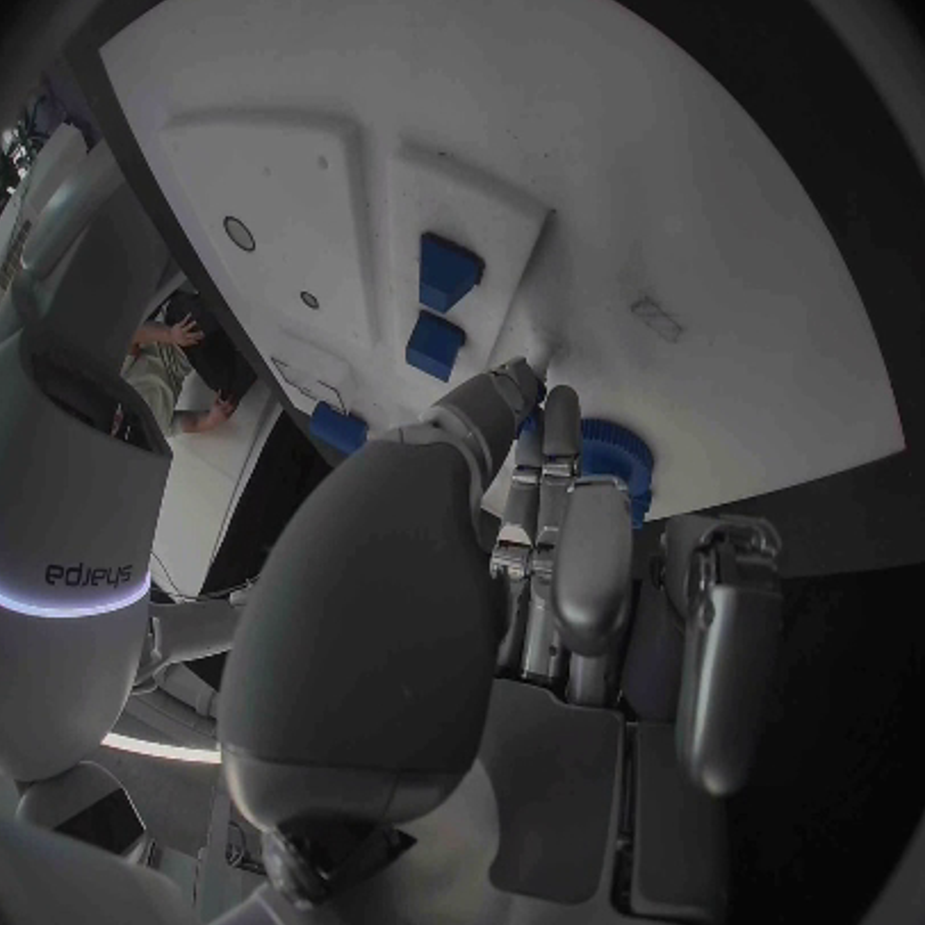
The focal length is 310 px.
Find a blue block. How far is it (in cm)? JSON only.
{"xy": [449, 272], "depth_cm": 8.7}
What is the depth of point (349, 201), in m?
0.085
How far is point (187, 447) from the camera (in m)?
1.349
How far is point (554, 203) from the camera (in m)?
0.070
